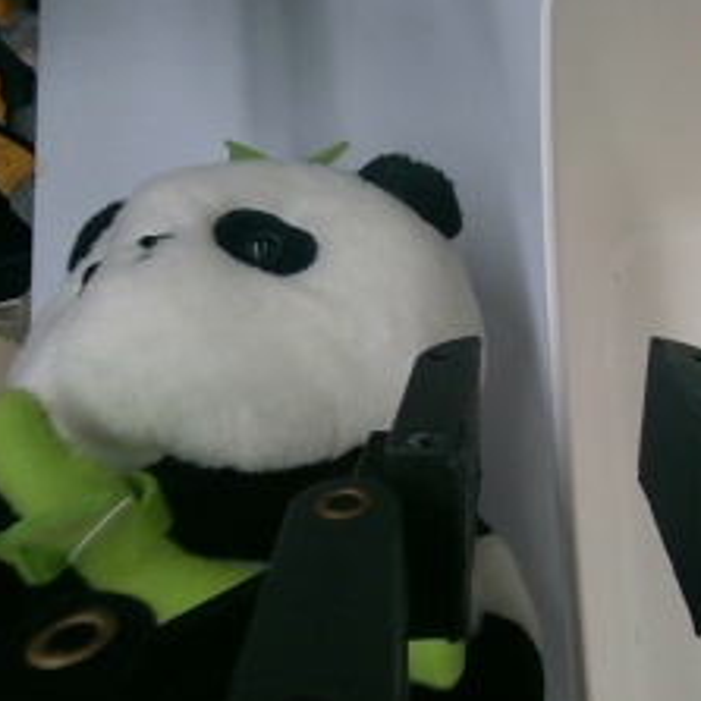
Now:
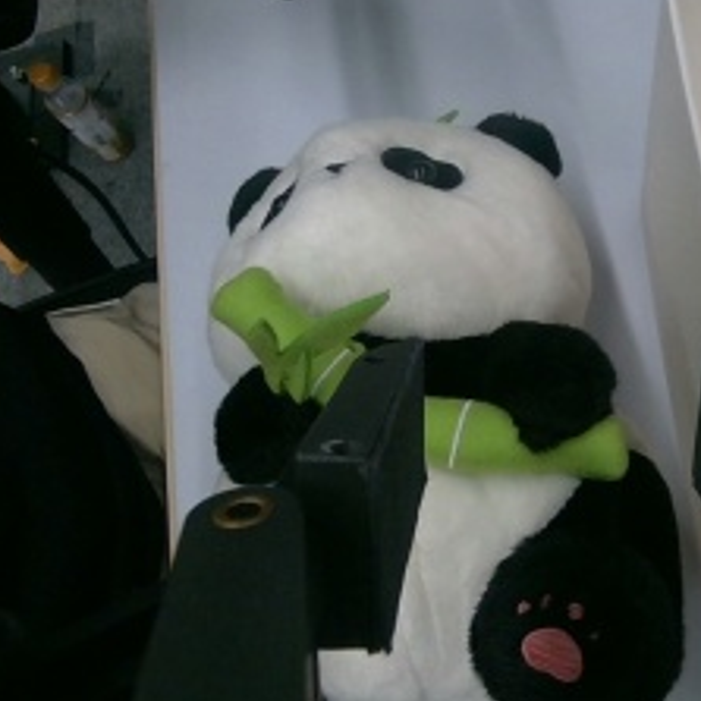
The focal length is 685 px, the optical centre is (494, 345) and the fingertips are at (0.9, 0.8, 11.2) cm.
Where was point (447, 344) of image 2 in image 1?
[273, 476]
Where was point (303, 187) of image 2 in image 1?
[104, 269]
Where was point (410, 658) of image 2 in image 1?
out of view
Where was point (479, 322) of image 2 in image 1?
[315, 449]
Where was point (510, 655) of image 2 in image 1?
out of view
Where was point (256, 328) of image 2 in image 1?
out of view
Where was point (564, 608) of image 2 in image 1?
out of view
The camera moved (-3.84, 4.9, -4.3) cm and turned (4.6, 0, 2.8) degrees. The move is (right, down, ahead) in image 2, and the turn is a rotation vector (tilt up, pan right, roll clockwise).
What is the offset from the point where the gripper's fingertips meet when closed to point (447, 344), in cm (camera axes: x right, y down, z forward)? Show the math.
Same point in image 1: (273, 476)
Lens distortion: small
With the camera's turn undone = (273, 476) rotated by (-4.6, 0, -2.8) degrees = (277, 545)
Shift in y = 545 - 344 = 201 px
Pixels from centre = 545 - 345 = 200 px
Depth = (focal length · move down - pixels from centre · move ahead) / shift = (685 · 4.9 - 200 · (-4.3)) / 201 = (3356.5 - (-860)) / 201 = 4216.5 / 201 = 21.0 cm
Right of the camera = (x - centre x) · depth / focal length = (447 - 494) · 21.0 / 685 = -1.4 cm
Down from the camera = (y - centre y) · depth / focal length = (344 - 345) · 21.0 / 685 = 0.0 cm
Offset = (right, down, depth) - fingertips = (-1.4, 0.0, 21.0) - (0.9, 0.8, 11.2) = (-2.3, -0.8, 9.8) cm
Between the fingers? no
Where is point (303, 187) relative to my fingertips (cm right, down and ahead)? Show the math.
Same point in image 1: (104, 269)
Lens distortion: small
With the camera's turn undone = (104, 269) rotated by (-4.6, 0, -2.8) degrees = (104, 343)
Shift in x = 104 - 303 = -199 px
Pixels from centre = 104 - 494 = -390 px
Depth = (focal length · move right - pixels from centre · move ahead) / shift = (685 · (-3.84) - (-390) · (-4.3)) / (-199) = (-2630.4 - 1677) / (-199) = -4307.4 / (-199) = 21.6 cm
Right of the camera = (x - centre x) · depth / focal length = (303 - 494) · 21.6 / 685 = -6.0 cm
Down from the camera = (y - centre y) · depth / focal length = (187 - 345) · 21.6 / 685 = -5.0 cm
Offset = (right, down, depth) - fingertips = (-6.0, -5.0, 21.6) - (0.9, 0.8, 11.2) = (-6.9, -5.8, 10.4) cm
Between the fingers? no
